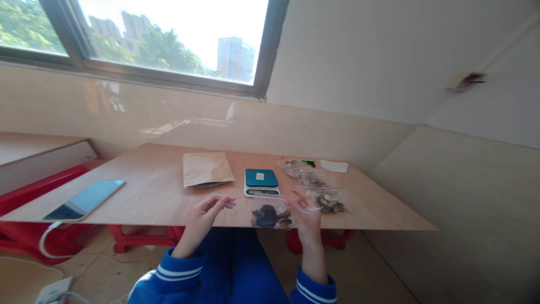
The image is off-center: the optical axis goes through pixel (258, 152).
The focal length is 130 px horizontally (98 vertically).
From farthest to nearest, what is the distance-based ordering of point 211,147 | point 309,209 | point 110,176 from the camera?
1. point 211,147
2. point 110,176
3. point 309,209

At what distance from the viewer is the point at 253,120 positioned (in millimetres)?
908

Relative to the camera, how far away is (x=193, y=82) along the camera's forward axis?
59.7 cm

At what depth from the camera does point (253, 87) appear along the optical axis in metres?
0.605

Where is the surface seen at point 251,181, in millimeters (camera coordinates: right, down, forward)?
(-26, 149, 526)

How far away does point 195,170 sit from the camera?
512 mm

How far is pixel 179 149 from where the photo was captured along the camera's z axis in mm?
658

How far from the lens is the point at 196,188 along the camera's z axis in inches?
18.76

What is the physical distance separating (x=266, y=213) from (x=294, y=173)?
346 mm

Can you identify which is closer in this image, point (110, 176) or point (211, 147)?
point (110, 176)

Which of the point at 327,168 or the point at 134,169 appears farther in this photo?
the point at 327,168

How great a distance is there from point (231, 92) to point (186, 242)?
691mm

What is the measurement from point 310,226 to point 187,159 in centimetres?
51.7

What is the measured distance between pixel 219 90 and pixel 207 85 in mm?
59

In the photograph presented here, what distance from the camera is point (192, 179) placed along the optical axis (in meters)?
0.477

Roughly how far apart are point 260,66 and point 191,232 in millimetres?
748

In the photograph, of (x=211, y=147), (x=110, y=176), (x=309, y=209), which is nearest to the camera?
(x=309, y=209)

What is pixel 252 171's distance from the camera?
0.589 m

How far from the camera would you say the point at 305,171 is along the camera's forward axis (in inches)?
23.97

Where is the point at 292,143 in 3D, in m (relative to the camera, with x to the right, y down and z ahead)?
(0.195, -0.070, 0.768)

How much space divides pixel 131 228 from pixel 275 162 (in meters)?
1.037

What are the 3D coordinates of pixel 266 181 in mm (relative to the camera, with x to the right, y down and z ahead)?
(35, 153, 536)

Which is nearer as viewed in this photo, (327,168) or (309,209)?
(309,209)
